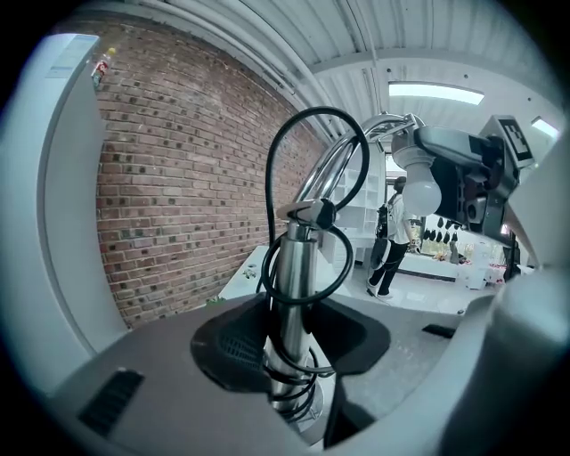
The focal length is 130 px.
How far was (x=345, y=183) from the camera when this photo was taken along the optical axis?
7.400 ft

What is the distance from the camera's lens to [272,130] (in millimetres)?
1256

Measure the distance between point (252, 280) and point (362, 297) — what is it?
1898 millimetres

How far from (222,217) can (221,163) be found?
41.6cm

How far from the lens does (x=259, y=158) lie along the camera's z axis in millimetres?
1193

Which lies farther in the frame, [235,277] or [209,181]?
[209,181]

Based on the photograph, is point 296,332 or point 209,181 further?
point 209,181

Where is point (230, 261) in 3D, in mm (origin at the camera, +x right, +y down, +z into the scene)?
(-482, 294, 1090)

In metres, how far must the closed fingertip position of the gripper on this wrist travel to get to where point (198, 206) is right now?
0.95

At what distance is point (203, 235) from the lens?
87.8cm

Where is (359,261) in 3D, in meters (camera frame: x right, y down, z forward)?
(1.648, 0.771, 2.773)

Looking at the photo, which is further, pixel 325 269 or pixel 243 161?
pixel 243 161

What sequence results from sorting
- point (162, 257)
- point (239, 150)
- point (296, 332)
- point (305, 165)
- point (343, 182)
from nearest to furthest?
point (296, 332)
point (162, 257)
point (239, 150)
point (305, 165)
point (343, 182)

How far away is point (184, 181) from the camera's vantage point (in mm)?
716

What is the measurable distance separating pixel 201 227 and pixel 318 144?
2.33m

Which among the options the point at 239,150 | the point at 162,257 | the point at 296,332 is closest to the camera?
the point at 296,332

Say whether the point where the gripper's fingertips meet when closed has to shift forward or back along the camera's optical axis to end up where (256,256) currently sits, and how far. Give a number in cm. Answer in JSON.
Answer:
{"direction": "forward", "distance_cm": 91.3}

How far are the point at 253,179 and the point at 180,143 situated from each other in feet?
2.16

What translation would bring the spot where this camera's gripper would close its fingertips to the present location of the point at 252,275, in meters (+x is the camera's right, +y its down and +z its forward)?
(-0.169, 0.177, 0.500)

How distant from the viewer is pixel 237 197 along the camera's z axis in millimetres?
1069

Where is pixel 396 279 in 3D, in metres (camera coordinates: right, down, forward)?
(2.130, 1.004, 2.073)

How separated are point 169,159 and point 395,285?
3.27 meters

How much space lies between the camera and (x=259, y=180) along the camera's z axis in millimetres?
1240

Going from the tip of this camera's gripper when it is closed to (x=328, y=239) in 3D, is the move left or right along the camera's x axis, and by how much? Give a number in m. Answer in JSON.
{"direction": "right", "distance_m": 0.749}

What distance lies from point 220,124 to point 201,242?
0.90 meters

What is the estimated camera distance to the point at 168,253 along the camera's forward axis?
68.7 centimetres

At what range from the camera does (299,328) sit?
3.23 inches
